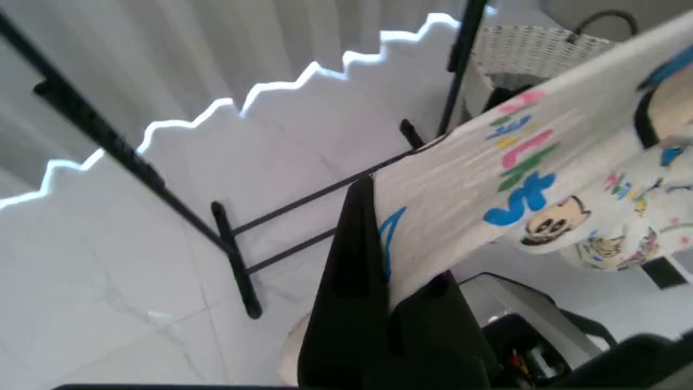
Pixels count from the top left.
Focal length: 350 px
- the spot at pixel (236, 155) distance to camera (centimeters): 123
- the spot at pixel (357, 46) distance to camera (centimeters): 134
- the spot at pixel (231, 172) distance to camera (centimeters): 120
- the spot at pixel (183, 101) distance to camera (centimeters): 120
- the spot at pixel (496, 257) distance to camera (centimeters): 105
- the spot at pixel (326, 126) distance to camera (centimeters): 127
